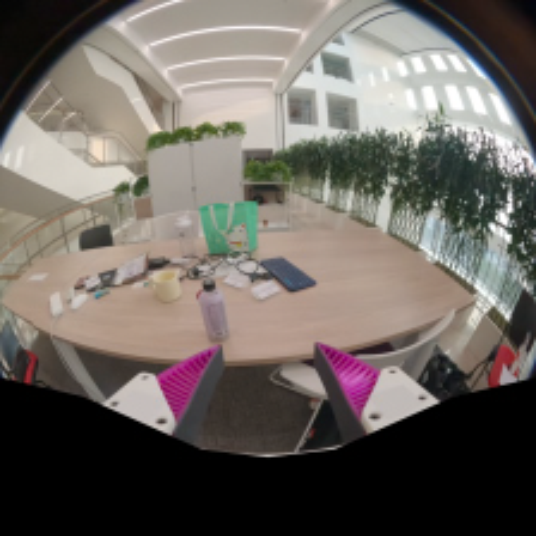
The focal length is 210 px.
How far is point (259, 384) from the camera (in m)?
1.282
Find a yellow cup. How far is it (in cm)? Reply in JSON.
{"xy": [166, 285], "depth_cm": 67.0}
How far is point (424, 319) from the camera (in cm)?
55.2
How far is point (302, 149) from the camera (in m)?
4.295
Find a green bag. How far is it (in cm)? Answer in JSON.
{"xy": [228, 228], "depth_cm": 100.4}
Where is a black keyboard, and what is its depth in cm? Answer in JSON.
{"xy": [285, 271], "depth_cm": 88.1}
